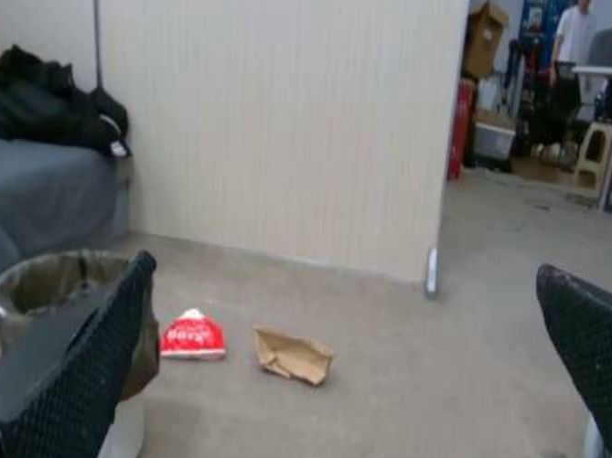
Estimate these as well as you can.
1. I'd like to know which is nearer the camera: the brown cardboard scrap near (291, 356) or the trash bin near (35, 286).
trash bin
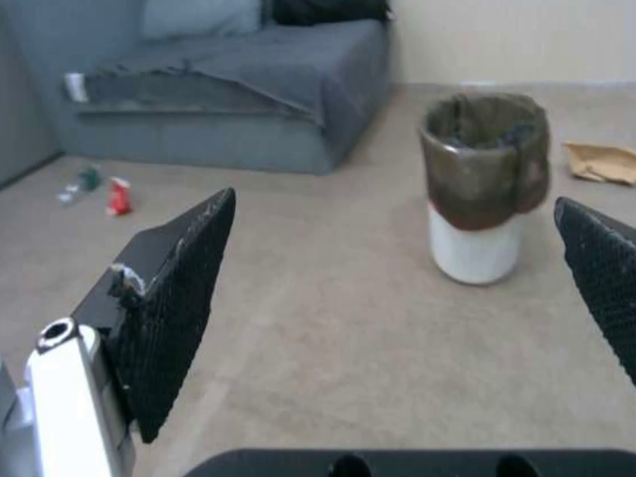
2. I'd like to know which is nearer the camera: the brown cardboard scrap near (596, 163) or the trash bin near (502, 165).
trash bin
